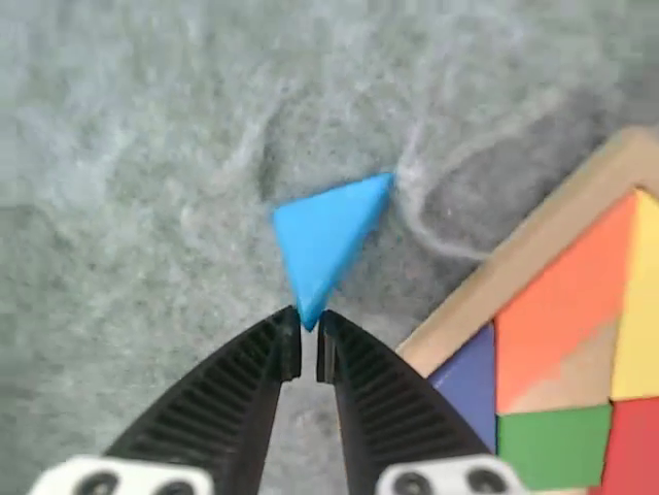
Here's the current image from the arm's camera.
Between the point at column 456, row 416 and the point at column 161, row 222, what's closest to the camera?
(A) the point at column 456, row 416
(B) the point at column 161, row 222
A
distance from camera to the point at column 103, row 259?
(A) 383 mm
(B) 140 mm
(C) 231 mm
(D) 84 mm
B
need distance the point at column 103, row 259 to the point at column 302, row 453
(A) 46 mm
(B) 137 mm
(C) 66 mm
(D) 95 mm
D
